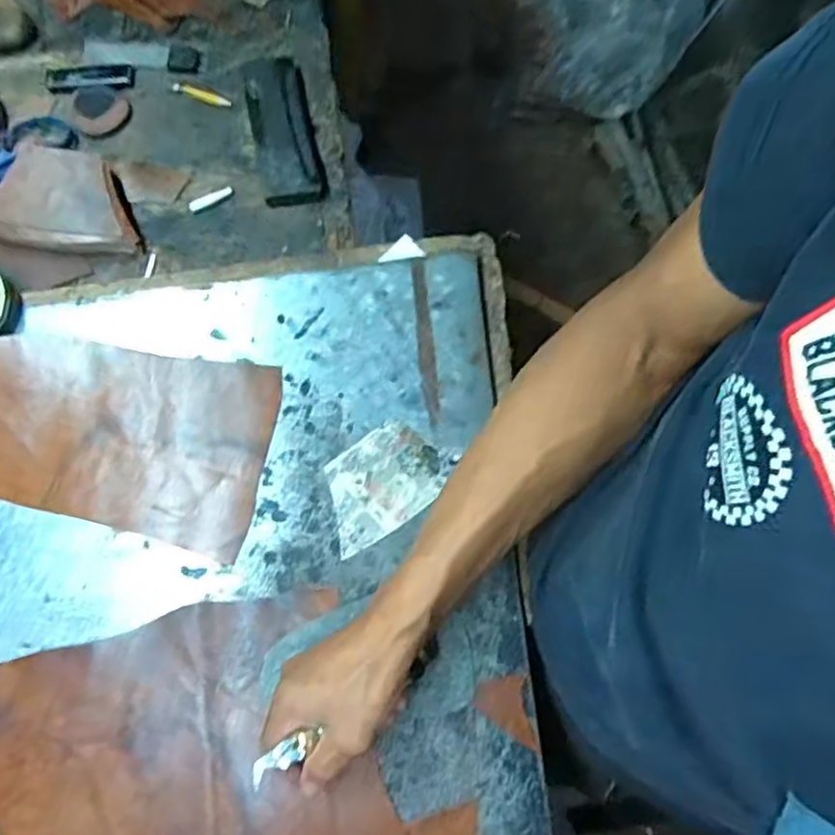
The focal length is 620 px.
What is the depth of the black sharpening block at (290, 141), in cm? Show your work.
Opposite edges: (266, 59), (299, 204)
Actual span ≈ 13.7 cm
Span in pixels = √((299 − 266)² + (204 − 59)²) = 149 px
Distance from the camera = focal length × actual span ÷ span in pixels = 620 × 13.7 ÷ 149 = 57.0 cm
